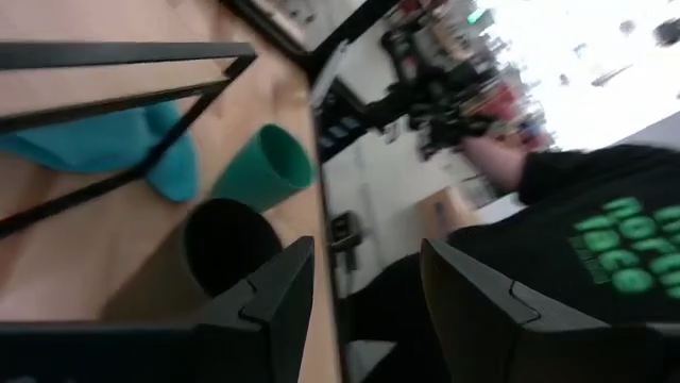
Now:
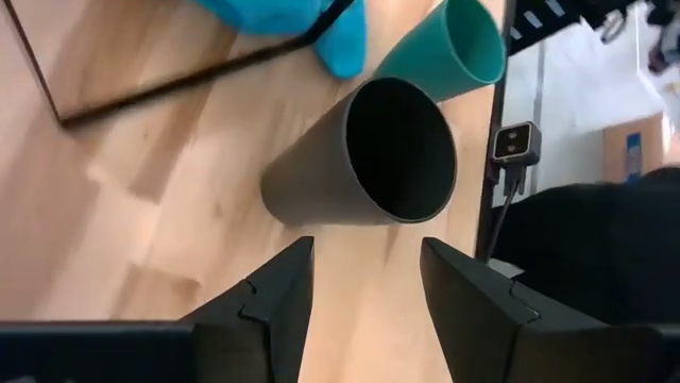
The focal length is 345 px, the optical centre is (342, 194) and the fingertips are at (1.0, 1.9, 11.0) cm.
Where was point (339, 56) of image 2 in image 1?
[171, 184]
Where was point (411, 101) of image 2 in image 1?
[239, 218]
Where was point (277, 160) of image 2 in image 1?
[120, 288]
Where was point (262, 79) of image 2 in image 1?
[93, 213]
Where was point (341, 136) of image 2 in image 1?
[180, 259]
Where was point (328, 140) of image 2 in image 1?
[168, 264]
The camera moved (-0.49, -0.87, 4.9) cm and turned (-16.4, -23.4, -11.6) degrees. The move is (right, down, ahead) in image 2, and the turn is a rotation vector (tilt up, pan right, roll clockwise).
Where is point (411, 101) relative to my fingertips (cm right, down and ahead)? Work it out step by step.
Same point in image 1: (239, 218)
Lens distortion: small
Corrected for the turn = (239, 218) rotated by (16.4, 23.4, 11.6) degrees = (390, 111)
Shift in x = 390 − 411 = -21 px
Pixels from centre = 390 − 342 = 48 px
Depth = (focal length × move right − pixels from centre × move ahead) ÷ shift = (345 × (-0.49) − 48 × 4.9) ÷ (-21) = (-169.05 − 235.2) ÷ (-21) = -404.25 ÷ (-21) = 19.2 cm
Right of the camera = (x − centre x) × depth ÷ focal length = (411 − 342) × 19.2 ÷ 345 = 3.8 cm
Down from the camera = (y − centre y) × depth ÷ focal length = (101 − 194) × 19.2 ÷ 345 = -5.2 cm
Offset = (right, down, depth) − fingertips = (3.8, -5.2, 19.2) − (1.0, 1.9, 11.0) = (2.8, -7.1, 8.2) cm
Between the fingers? no
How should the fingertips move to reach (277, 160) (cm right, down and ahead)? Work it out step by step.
Same point in image 1: (120, 288)
Lens distortion: small
Corrected for the turn = (120, 288) rotated by (16.4, 23.4, 11.6) degrees = (285, 155)
Shift in x = 285 − 277 = 8 px, too small to triangulate
Depth by eye ≈ 24.9 cm
Right of the camera = (x − centre x) × depth ÷ focal length = (277 − 342) × 24.9 ÷ 345 = -4.7 cm
Down from the camera = (y − centre y) × depth ÷ focal length = (160 − 194) × 24.9 ÷ 345 = -2.5 cm
Offset = (right, down, depth) − fingertips = (-4.7, -2.5, 24.9) − (1.0, 1.9, 11.0) = (-5.7, -4.4, 13.9) cm
Between the fingers? no
